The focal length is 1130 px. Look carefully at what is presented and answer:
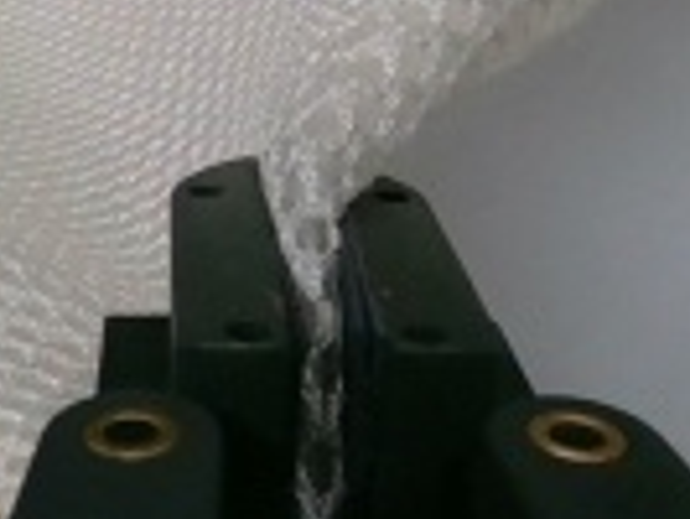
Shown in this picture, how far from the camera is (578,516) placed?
6.7 cm

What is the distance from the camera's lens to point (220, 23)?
191mm

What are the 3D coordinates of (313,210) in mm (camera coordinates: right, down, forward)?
(-3, -5, 103)

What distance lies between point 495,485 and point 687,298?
0.328ft

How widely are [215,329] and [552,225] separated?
99 mm

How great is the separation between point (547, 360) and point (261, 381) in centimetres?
8.6

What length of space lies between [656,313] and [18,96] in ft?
0.368

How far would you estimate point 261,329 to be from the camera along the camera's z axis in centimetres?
8.4

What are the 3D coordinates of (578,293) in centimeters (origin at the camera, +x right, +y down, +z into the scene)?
(3.2, 0.5, 16.7)

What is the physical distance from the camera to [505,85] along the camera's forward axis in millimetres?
189

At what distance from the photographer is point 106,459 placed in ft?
0.230

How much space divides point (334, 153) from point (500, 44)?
28mm

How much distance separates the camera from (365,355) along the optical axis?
0.083 metres

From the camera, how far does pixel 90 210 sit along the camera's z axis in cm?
17.3

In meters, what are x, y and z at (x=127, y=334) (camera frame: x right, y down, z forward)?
(-0.018, 0.006, 0.093)

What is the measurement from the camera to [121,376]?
0.088m

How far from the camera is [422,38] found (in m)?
0.110

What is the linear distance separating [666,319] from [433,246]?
0.077 metres
